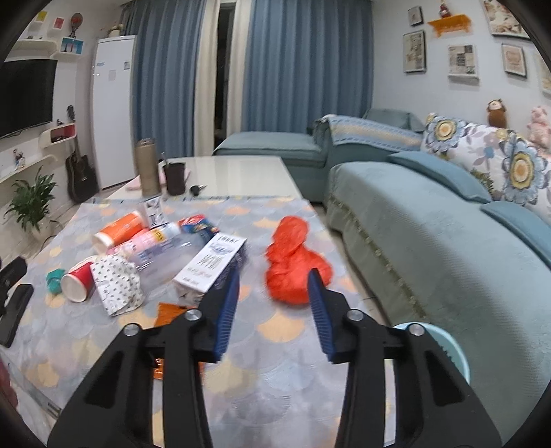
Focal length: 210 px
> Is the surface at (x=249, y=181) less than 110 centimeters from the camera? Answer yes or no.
yes
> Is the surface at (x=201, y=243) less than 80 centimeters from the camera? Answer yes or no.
yes
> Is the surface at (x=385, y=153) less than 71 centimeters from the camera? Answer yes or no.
no
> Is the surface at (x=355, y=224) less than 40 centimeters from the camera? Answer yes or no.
no
